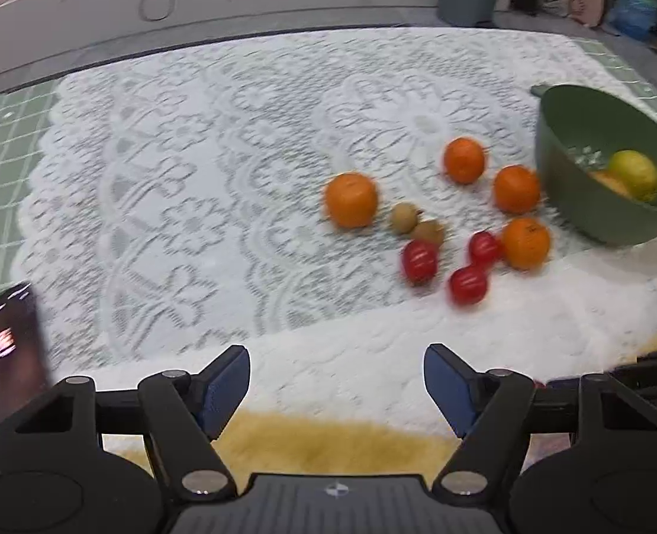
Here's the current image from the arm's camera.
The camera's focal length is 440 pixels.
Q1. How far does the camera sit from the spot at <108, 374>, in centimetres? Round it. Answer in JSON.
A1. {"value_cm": 29}

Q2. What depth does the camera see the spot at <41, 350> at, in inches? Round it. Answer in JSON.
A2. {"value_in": 11}

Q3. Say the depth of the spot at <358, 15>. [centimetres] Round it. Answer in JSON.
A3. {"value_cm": 160}

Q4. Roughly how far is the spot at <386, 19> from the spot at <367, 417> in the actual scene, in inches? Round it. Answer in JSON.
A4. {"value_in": 68}

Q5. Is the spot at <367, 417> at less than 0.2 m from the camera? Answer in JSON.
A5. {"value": false}

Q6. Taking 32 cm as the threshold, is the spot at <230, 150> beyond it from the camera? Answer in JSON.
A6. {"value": true}

